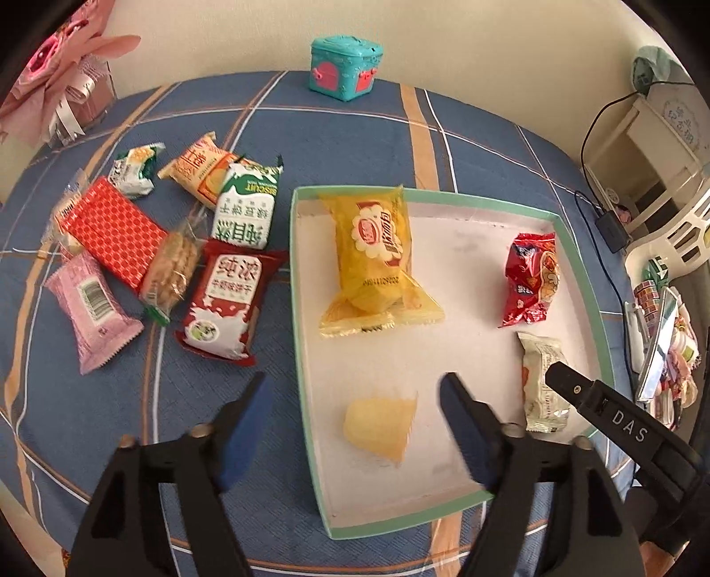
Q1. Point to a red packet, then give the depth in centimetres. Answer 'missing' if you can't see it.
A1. (530, 280), 17.6 cm

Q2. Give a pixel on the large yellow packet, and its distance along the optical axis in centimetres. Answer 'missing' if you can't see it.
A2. (377, 253), 14.6 cm

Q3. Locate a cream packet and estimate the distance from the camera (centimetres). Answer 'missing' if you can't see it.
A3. (540, 384), 16.9 cm

